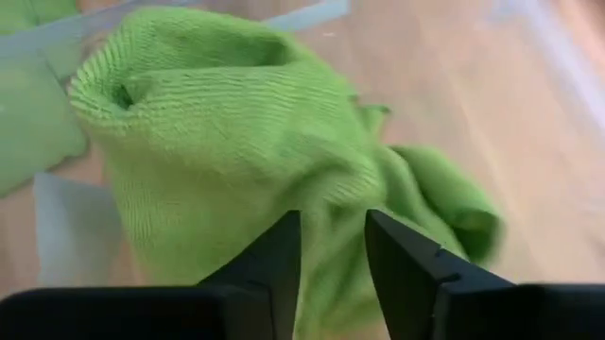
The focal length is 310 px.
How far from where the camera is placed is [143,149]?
10.1 cm

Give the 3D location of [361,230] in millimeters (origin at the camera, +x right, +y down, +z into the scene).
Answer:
(23, 25, 129)

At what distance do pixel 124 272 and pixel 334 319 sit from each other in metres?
0.195

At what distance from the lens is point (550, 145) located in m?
0.257

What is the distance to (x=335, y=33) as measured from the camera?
297mm

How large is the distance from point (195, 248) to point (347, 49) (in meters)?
0.236

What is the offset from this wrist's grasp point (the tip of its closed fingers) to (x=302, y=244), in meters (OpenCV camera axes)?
(-0.012, 0.009, 0.007)

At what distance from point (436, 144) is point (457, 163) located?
0.077ft

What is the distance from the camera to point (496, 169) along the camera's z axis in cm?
25.5

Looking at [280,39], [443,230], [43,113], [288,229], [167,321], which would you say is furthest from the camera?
[43,113]

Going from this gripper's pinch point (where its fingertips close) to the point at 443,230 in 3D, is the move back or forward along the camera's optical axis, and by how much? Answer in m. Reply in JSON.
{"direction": "forward", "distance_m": 0.050}

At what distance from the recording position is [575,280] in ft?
0.754

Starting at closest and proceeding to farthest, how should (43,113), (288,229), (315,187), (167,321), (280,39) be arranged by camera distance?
(167,321) < (288,229) < (315,187) < (280,39) < (43,113)

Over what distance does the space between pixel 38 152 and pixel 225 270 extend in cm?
29.9

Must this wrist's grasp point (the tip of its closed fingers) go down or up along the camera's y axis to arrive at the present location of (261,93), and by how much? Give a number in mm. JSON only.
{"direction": "up", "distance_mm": 47}

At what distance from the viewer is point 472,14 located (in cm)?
29.2

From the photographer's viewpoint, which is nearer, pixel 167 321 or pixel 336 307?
pixel 167 321

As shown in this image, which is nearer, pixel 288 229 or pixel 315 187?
pixel 288 229

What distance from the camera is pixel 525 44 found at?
281 millimetres

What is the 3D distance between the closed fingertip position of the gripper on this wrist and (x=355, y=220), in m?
0.017

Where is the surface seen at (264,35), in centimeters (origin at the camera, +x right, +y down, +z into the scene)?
(-1.9, -6.0, 13.6)

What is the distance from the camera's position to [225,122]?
0.102 meters

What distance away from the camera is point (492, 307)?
0.045 metres

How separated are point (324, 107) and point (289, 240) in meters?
0.062

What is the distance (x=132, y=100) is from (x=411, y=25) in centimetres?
27.3

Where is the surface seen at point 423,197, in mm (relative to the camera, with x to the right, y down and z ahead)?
(62, 14, 165)

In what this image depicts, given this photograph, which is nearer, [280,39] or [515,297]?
[515,297]
